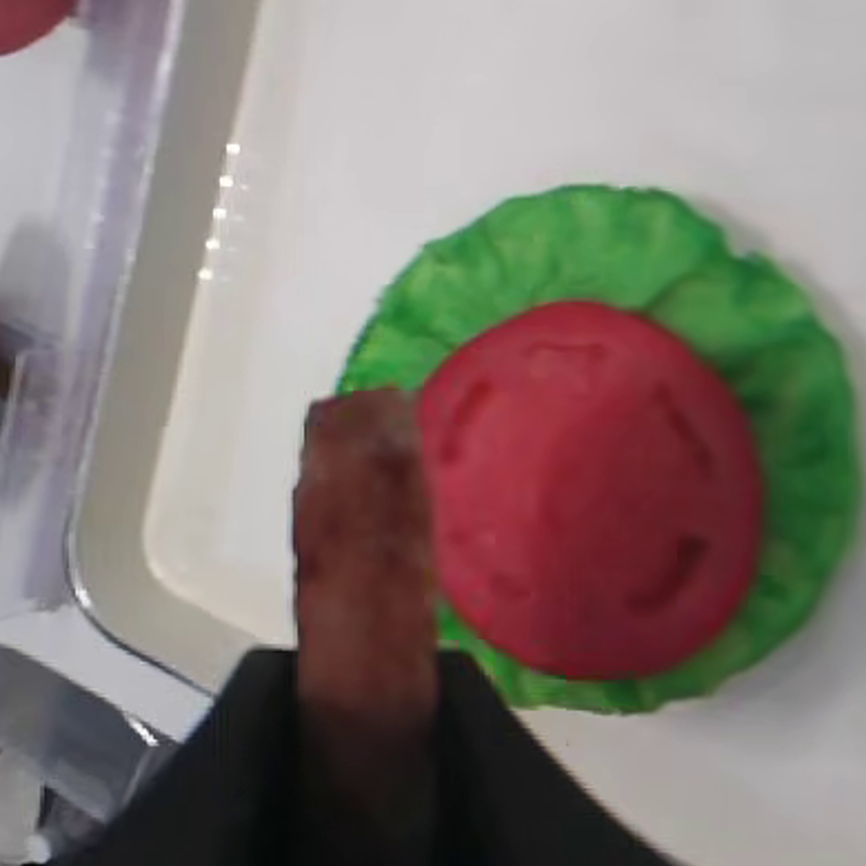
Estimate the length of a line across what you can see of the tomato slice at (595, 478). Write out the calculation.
True span ~ 8.4 cm
Endpoints: (573, 303), (620, 677)
Apparent span = sqrt((620 - 573)**2 + (677 - 303)**2) = 377 px
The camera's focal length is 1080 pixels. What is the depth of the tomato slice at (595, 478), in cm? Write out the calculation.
Distance from the camera = focal length * true span / apparent span = 1080 * 8.4 / 377 = 24.1 cm
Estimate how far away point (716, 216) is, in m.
0.250
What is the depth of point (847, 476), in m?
0.226
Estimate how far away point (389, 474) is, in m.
0.099
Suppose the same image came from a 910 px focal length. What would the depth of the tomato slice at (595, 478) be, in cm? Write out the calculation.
Distance from the camera = focal length * true span / apparent span = 910 * 8.4 / 377 = 20.3 cm
